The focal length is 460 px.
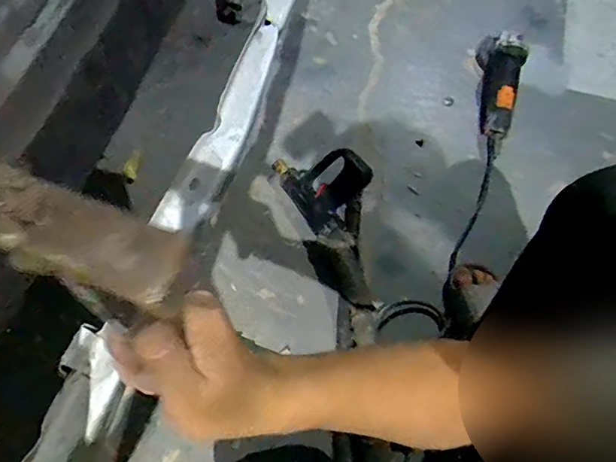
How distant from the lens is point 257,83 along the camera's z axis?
15.60 inches

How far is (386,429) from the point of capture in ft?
1.111

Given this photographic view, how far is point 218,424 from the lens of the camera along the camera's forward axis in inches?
10.19

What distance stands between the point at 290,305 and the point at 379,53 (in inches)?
22.33

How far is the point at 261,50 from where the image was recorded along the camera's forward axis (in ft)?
1.317

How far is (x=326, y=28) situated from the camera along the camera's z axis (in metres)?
1.011

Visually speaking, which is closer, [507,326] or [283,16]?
[283,16]

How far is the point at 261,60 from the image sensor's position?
0.401m

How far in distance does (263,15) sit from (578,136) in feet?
2.389

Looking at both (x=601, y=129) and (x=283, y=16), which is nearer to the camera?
(x=283, y=16)

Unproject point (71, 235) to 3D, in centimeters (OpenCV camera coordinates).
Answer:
(-6.4, 0.1, 12.4)

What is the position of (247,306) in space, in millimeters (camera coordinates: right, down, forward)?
(-105, 130, 796)

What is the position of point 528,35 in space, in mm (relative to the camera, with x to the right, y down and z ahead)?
(493, -437, 1038)

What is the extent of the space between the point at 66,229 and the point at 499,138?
2.996 ft

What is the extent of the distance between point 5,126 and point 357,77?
0.869 m

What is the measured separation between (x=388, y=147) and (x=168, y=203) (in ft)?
2.118

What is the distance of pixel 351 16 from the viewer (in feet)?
3.303

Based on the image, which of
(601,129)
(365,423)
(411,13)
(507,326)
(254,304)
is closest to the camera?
(365,423)

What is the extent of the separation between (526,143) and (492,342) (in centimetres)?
42.3

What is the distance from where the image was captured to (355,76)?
38.99 inches

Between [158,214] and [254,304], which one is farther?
[254,304]

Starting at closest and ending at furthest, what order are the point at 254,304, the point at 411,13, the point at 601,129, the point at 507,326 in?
the point at 507,326 < the point at 254,304 < the point at 601,129 < the point at 411,13

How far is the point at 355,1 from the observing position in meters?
1.023
